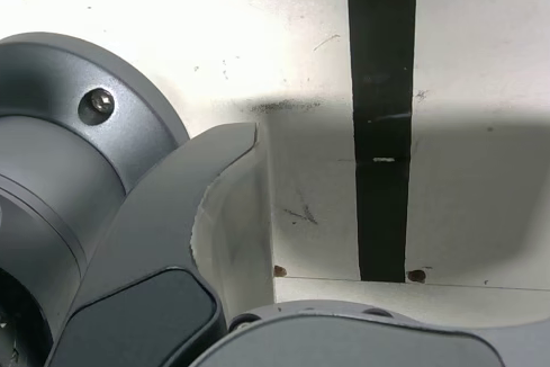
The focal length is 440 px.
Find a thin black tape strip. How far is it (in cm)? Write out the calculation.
Pixel: (381, 88)
Endpoints: (352, 95), (412, 97)
Apparent span = √((412 - 352)² + (97 - 95)²) = 60 px
True span ≈ 2.0 cm
Distance = focal length · true span / apparent span = 440 · 2.0 / 60 = 14.7 cm
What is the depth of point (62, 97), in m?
0.153
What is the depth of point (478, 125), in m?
0.150
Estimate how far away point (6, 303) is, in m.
0.117
